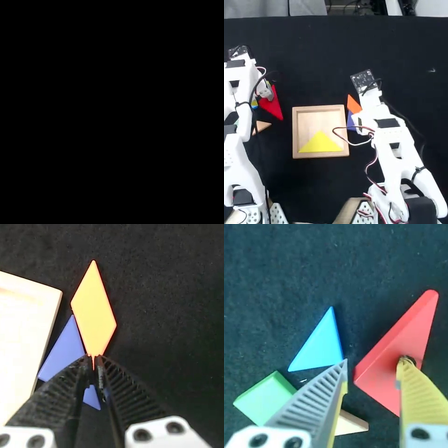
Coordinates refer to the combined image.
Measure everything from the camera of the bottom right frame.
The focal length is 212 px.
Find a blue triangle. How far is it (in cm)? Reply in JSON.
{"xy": [318, 345], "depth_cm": 11.7}
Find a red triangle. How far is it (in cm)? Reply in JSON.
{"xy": [409, 336], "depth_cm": 11.5}
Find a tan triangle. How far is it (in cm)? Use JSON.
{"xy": [353, 425], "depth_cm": 13.6}
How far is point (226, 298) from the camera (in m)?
0.106
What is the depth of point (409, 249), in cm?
9.7
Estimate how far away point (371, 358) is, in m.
0.122
